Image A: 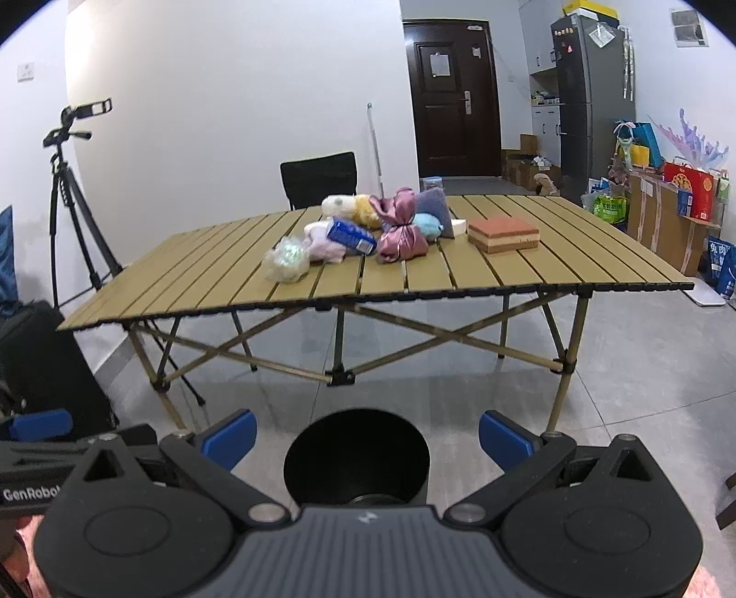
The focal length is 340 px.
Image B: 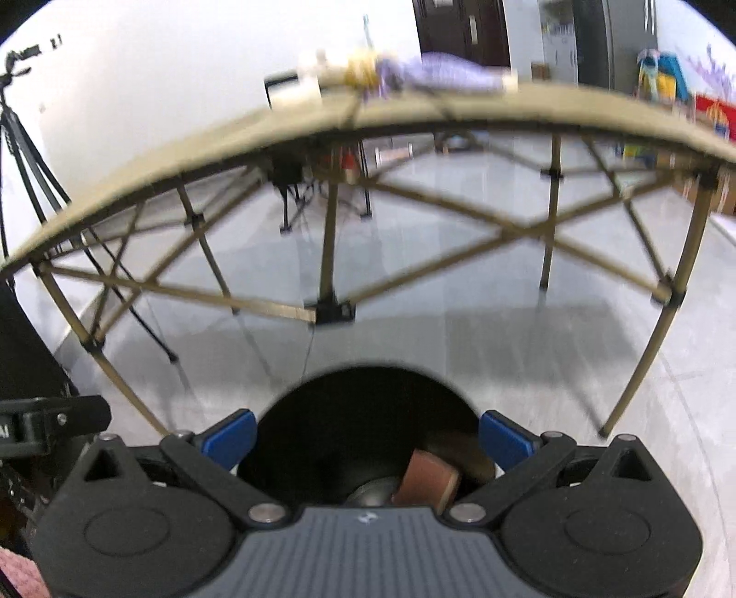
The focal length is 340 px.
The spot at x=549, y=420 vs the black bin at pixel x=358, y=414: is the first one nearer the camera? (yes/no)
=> no
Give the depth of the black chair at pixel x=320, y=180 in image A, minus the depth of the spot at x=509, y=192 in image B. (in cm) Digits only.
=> 28.3
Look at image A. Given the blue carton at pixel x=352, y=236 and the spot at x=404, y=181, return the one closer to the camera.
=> blue carton at pixel x=352, y=236
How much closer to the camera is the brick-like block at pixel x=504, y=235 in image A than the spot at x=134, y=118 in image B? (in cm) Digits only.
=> 99.7
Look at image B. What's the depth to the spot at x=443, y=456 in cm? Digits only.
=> 39.3
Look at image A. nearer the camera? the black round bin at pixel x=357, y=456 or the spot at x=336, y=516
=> spot at x=336, y=516
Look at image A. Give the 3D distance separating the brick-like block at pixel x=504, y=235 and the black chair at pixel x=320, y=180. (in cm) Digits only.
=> 126.1
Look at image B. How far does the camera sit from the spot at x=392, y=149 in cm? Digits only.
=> 166.1
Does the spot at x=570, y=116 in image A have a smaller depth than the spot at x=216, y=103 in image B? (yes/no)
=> no
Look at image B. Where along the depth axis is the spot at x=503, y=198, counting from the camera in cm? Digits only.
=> 119.0
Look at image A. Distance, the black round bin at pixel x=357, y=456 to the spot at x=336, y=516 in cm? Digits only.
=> 59.8
